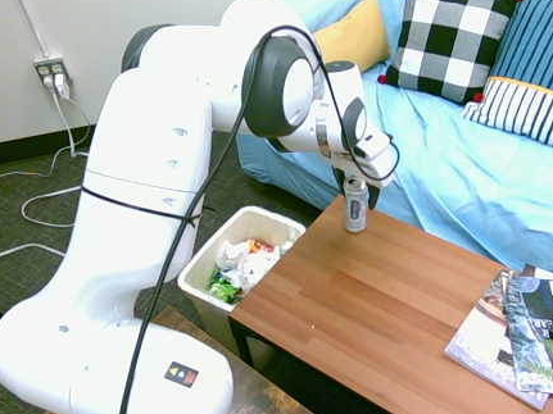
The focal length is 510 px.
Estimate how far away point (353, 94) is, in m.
0.929
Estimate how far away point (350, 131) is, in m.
0.895
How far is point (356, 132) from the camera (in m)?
0.904
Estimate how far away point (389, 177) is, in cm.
104.7
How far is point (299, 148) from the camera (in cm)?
93.6
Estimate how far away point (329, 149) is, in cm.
92.6
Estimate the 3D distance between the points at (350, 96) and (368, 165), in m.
0.174
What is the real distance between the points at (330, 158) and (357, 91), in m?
0.219
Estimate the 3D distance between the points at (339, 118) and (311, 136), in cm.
6.1
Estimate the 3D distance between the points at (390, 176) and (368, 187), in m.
0.074
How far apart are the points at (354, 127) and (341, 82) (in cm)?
8.9
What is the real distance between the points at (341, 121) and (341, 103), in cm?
3.6
